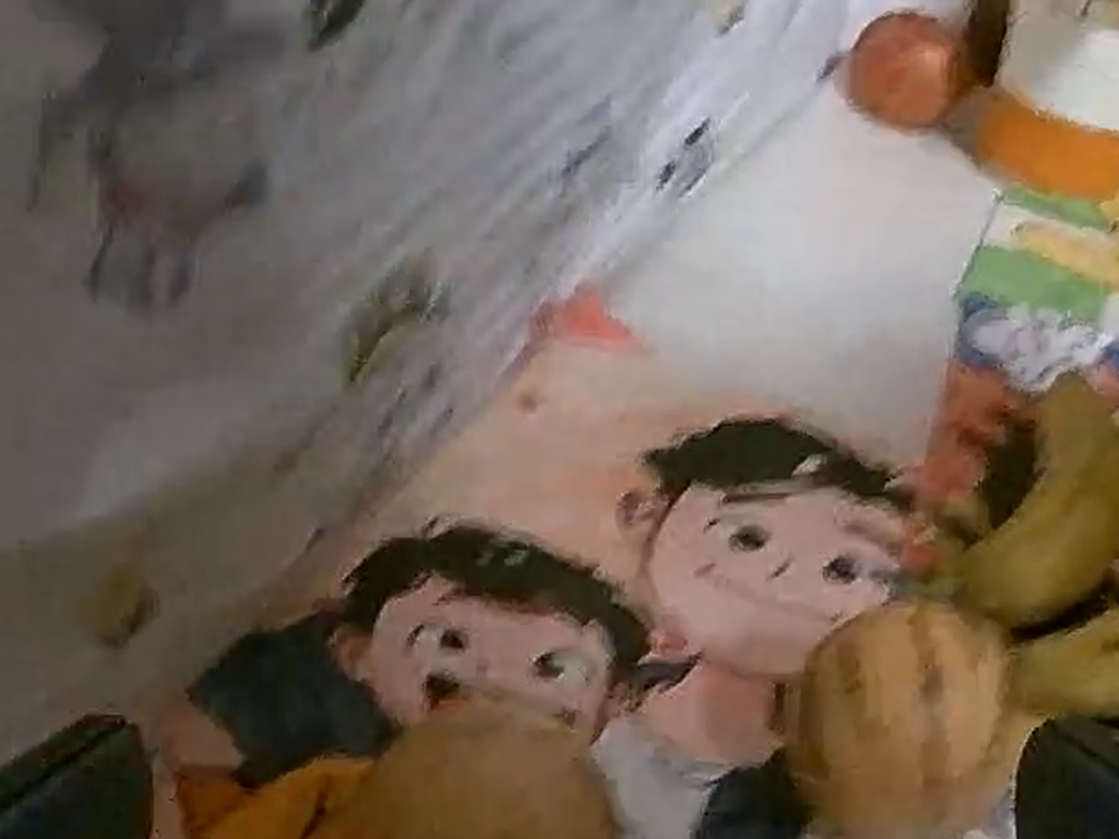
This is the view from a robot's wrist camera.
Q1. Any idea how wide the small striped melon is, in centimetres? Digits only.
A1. 5.0

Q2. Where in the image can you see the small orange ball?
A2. [905, 68]

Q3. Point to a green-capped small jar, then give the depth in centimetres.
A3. not in frame

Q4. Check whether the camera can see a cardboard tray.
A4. no

